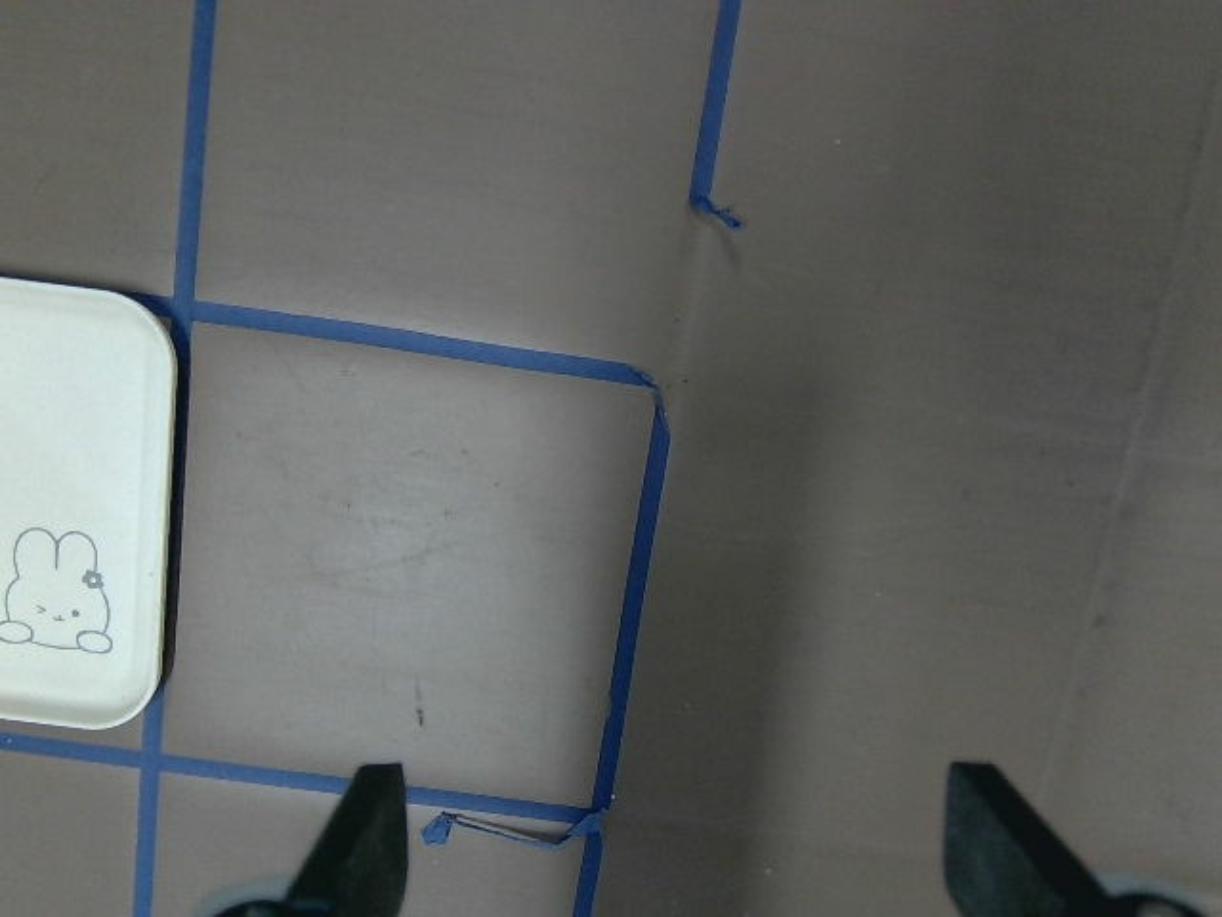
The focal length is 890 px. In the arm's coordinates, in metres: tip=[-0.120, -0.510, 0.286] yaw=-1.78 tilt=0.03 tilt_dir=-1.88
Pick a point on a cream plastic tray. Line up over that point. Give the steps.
Cream plastic tray: at (86, 358)
Going straight down, the gripper lands at: (628, 508)
Offset right in the picture ≈ -0.265 m
Offset up in the picture ≈ 0.081 m
Picture right, in the arm's axes = (cos(yaw), sin(yaw)) = (cos(-1.78), sin(-1.78)) = (-0.208, -0.978)
Picture up, in the arm's axes = (-sin(yaw), cos(yaw)) = (0.978, -0.208)
Move = offset right × picture right + offset up × picture up = -0.265 × (-0.208, -0.978) + 0.081 × (0.978, -0.208) = (0.134, 0.242) m
Goal = tip + move = (-0.120, -0.510) + (0.134, 0.242) = (0.014, -0.268) m
Distance to move = √(0.134² + 0.242²) = 0.277 m
Lined up before moving (within 0.02 m)? 0.277 ≥ 0.02, so no
